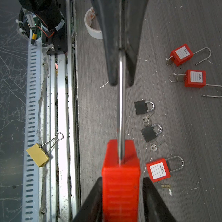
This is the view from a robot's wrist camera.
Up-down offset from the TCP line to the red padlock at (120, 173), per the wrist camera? In the wrist camera image, the vertical offset of the red padlock at (120, 173) from the gripper's pointing line is 3 centimeters up.
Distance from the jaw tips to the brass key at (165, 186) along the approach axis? The fingertips would come level with the brass key at (165, 186) after a forward move of 12 centimeters.
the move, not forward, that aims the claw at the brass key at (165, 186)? The horizontal and vertical correction to target the brass key at (165, 186) is 10 centimeters right and 19 centimeters down.
